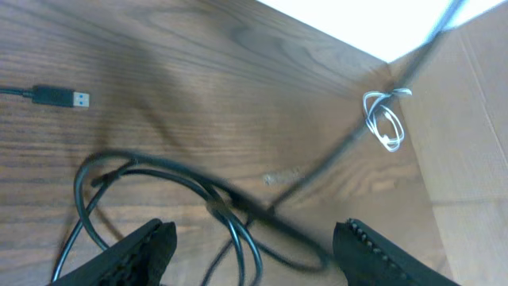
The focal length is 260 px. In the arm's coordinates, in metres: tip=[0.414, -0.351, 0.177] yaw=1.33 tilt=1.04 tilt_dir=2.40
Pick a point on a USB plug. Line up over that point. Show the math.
USB plug: at (59, 97)
Spot straight below the gripper: (124, 243)
Offset right in the picture ≈ -0.077 m
Offset up in the picture ≈ 0.116 m
Picture right, in the arm's axes = (cos(yaw), sin(yaw)) = (cos(1.33), sin(1.33)) = (0.238, 0.971)
Picture up, in the arm's axes = (-sin(yaw), cos(yaw)) = (-0.971, 0.238)
Move = offset right × picture right + offset up × picture up = -0.077 × (0.238, 0.971) + 0.116 × (-0.971, 0.238) = (-0.131, -0.047) m
Target = tip + move = (0.414, -0.351) + (-0.131, -0.047) = (0.283, -0.398) m
Distance to move = √((-0.131)² + (-0.047)²) = 0.139 m
Already lined up (within 0.02 m)? 0.139 ≥ 0.02, so no
